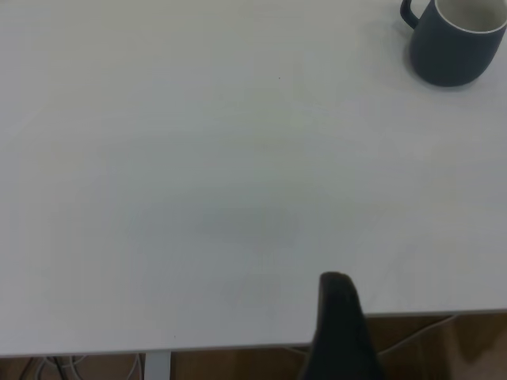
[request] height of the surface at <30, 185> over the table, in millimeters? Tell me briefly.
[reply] It's 0 mm up.
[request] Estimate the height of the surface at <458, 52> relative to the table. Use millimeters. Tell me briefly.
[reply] Its height is 63 mm.
